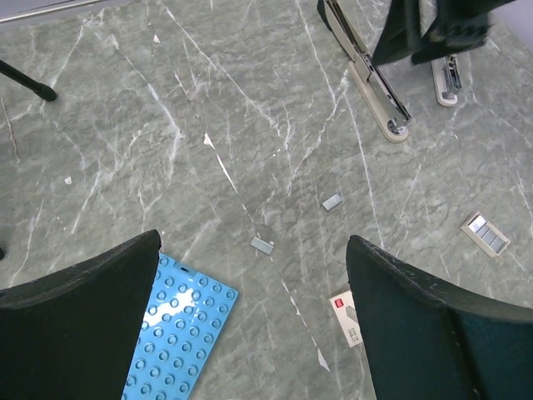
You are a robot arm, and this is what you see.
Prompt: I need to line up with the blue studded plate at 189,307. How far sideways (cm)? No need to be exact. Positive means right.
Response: -7

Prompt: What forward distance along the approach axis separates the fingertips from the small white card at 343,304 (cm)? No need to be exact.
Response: 6

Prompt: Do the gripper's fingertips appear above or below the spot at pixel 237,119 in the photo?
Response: Below

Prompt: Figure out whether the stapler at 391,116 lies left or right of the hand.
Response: right

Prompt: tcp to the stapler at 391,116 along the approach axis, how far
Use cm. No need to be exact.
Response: 31

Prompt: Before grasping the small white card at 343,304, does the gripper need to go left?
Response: No

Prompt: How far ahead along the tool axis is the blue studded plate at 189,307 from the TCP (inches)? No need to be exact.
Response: 2

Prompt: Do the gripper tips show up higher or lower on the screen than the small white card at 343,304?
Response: Higher

